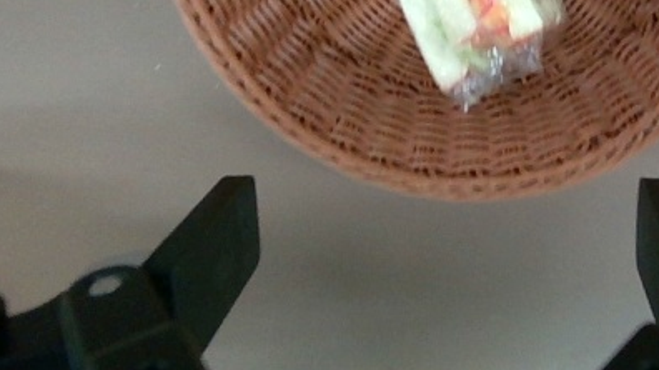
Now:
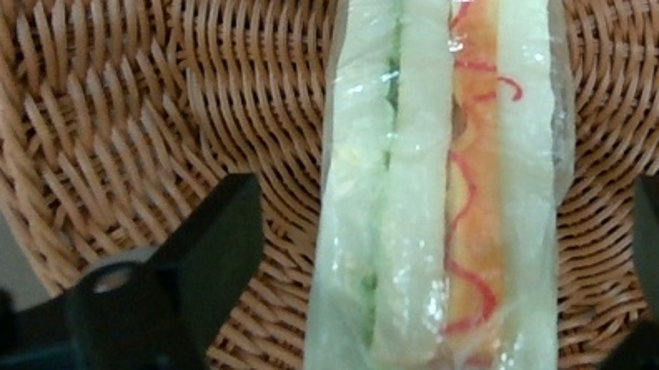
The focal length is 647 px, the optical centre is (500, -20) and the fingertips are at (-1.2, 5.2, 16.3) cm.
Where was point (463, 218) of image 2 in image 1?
out of view
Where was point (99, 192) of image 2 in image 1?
[319, 106]
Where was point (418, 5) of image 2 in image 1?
out of view
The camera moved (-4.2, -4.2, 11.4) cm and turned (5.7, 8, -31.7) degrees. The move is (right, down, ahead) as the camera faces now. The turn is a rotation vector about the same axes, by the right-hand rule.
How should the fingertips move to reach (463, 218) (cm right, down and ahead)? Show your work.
In image 1: out of view, so can't triangulate
Depth: about 12.6 cm
Right of the camera = (x - centre x) * depth / focal length = (463 - 500) * 12.6 / 647 = -0.7 cm
Down from the camera = (y - centre y) * depth / focal length = (218 - (-20)) * 12.6 / 647 = 4.6 cm
From the fingertips = (right, down, depth) - fingertips = (-0.7, 4.6, 12.6) - (-1.2, 5.2, 16.3) = (0.5, -0.6, -3.7) cm
If I closed now, would that point be between the fingertips? maybe
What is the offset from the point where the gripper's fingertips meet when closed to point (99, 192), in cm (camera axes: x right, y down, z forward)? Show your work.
In image 1: (319, 106)
Lens distortion: small
Corrected for the turn = (319, 106) rotated by (-5.7, -8, 31.7) degrees = (156, 31)
Disparity in y = 31 - 192 = -161 px
Pixels from centre = 31 - (-20) = 51 px
Depth = (focal length * move down - pixels from centre * move ahead) / disparity = (647 * (-4.2) - 51 * 11.4) / (-161) = (-2717.4 - 581.4) / (-161) = -3298.8 / (-161) = 20.5 cm
Right of the camera = (x - centre x) * depth / focal length = (99 - 500) * 20.5 / 647 = -12.7 cm
Down from the camera = (y - centre y) * depth / focal length = (192 - (-20)) * 20.5 / 647 = 6.7 cm
From the fingertips = (right, down, depth) - fingertips = (-12.7, 6.7, 20.5) - (-1.2, 5.2, 16.3) = (-11.5, 1.5, 4.2) cm
If I closed now, would that point be between the fingertips? no
